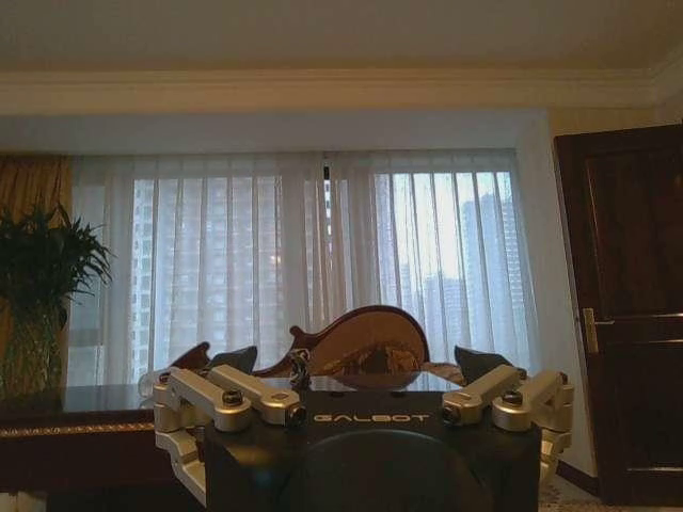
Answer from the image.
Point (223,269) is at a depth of 3.18 m.
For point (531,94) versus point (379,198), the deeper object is point (379,198).
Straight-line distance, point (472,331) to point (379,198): 1.26 m.
